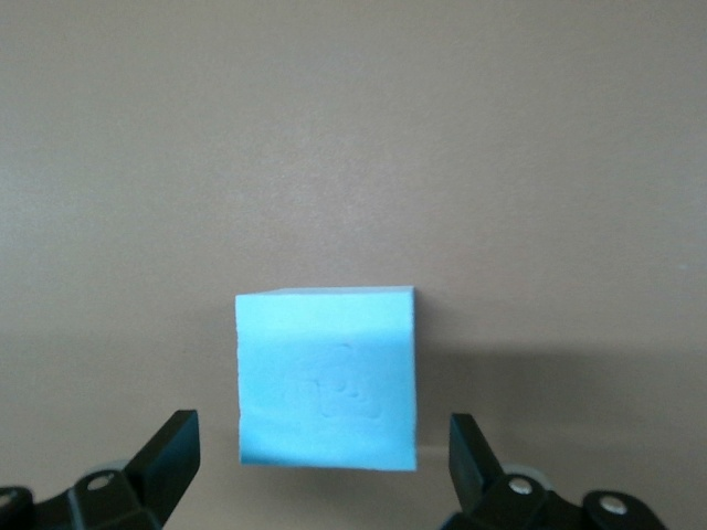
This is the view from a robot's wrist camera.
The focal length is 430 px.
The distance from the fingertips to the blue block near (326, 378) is 30 mm.
